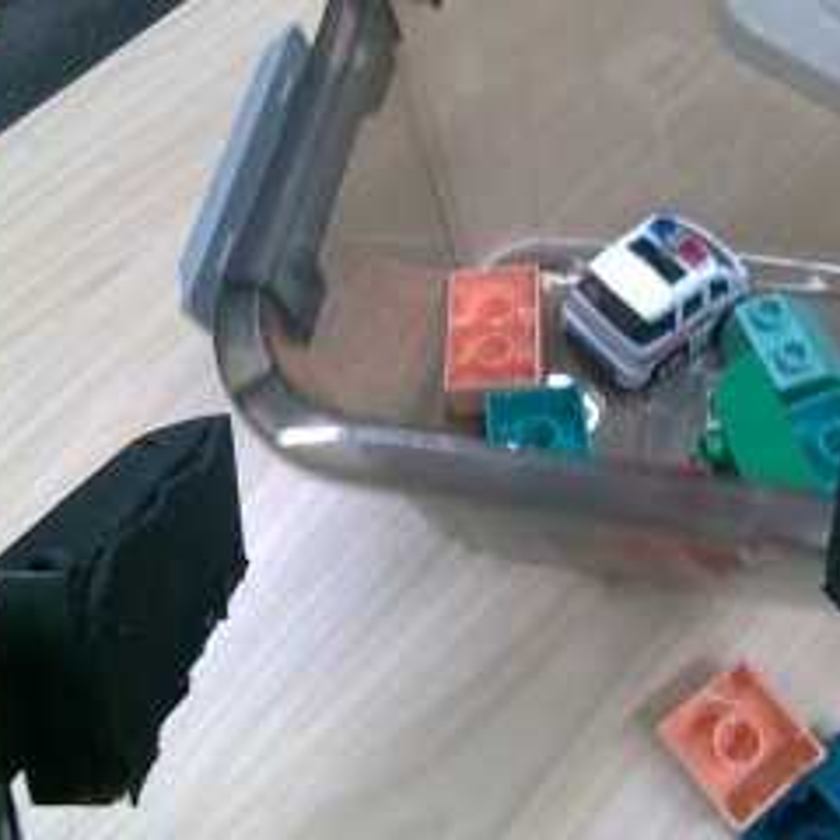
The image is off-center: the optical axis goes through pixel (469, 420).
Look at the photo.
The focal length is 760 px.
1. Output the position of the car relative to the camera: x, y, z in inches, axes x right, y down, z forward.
(2.3, -1.5, 9.3)
